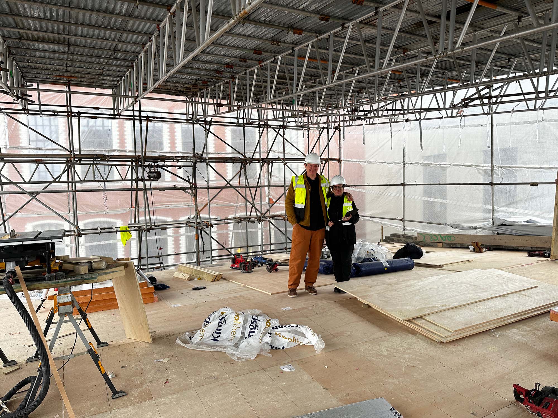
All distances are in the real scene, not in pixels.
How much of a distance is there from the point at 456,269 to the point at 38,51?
911 centimetres

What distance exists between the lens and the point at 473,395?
3488 millimetres

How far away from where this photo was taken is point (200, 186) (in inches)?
586

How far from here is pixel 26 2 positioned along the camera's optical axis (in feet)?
17.6

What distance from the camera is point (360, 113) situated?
16844mm

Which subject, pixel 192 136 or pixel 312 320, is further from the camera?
pixel 192 136

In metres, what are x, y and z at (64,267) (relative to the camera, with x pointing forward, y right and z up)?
(3.88, -2.01, -0.55)

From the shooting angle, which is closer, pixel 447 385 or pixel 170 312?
pixel 447 385

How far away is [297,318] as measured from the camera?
558 cm

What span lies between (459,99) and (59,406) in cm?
1515

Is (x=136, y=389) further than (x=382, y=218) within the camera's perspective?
No

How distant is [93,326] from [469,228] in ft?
38.7

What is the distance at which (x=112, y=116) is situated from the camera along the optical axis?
1159 cm

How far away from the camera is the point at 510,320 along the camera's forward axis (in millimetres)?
5055

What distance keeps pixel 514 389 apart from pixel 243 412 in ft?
7.13

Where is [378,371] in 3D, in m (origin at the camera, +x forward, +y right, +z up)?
(3.98, 0.95, -1.56)

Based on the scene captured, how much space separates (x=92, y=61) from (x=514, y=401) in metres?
8.99

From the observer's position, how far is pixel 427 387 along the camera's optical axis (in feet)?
11.9

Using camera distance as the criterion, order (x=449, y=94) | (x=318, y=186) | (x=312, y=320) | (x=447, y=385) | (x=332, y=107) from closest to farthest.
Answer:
(x=447, y=385)
(x=312, y=320)
(x=318, y=186)
(x=332, y=107)
(x=449, y=94)

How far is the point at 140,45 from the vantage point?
7.42m

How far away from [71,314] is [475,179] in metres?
13.9

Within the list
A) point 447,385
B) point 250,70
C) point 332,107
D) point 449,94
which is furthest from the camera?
point 449,94

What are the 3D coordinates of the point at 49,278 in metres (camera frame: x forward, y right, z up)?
(3.55, -1.97, -0.60)
